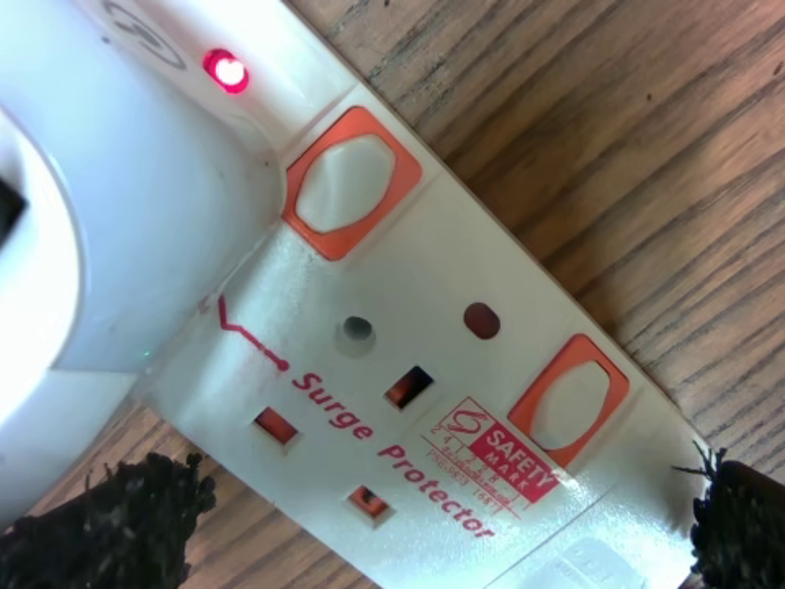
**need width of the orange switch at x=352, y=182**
2.1cm

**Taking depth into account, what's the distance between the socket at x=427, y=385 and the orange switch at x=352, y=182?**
3.6cm

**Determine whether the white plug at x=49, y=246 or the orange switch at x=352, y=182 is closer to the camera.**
The white plug

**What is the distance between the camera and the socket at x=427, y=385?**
9.0cm

